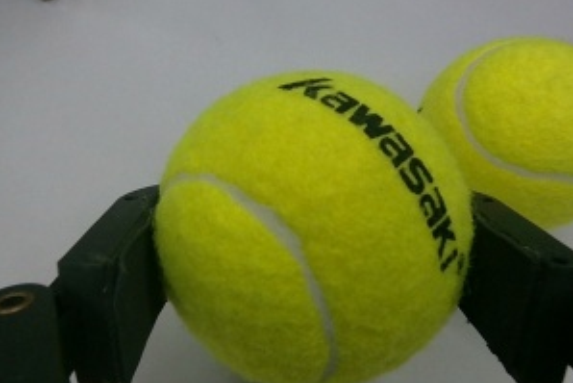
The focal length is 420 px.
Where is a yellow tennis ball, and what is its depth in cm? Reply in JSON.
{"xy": [316, 222], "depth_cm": 6.5}
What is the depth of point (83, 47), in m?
0.20
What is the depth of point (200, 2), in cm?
22.7
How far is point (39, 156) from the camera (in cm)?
16.9
